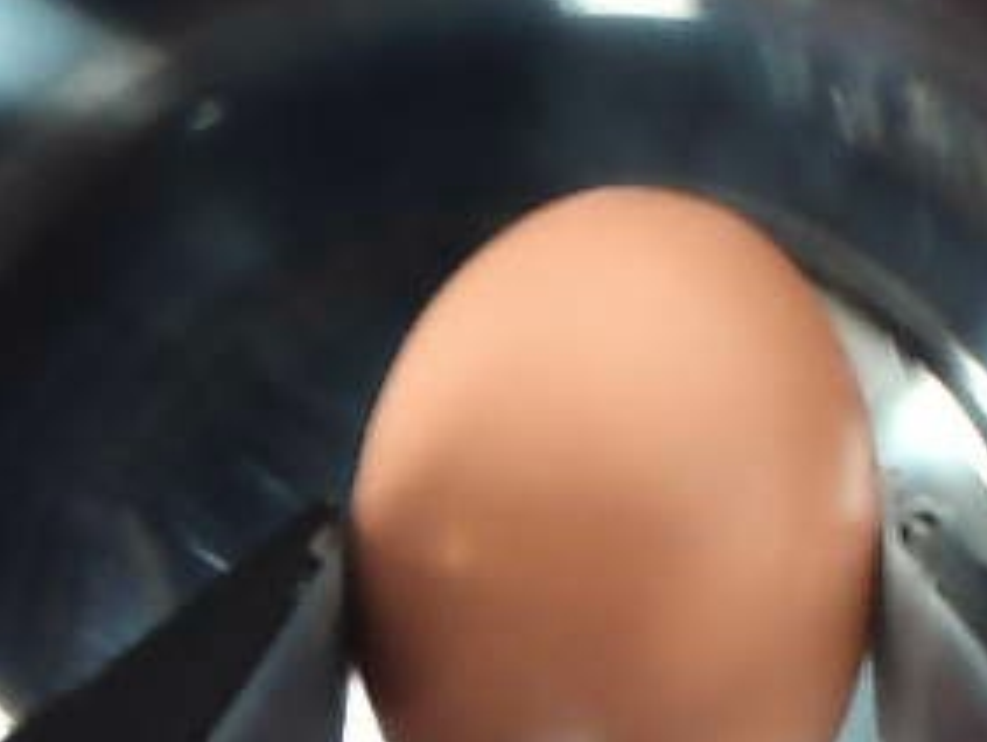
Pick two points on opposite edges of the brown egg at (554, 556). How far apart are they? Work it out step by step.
Real size: about 3.9 cm
Edge pixels: (355, 556), (873, 556)
Apparent size = 873 - 355 = 518 px
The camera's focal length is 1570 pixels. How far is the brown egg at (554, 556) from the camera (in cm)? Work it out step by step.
Depth = focal length * real size / apparent size = 1570 * 3.9 / 518 = 11.8 cm
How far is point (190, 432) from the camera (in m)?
0.194
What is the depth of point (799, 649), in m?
0.114
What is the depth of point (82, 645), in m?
0.196
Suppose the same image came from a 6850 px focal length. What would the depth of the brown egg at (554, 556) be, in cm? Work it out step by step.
Depth = focal length * real size / apparent size = 6850 * 3.9 / 518 = 51.6 cm
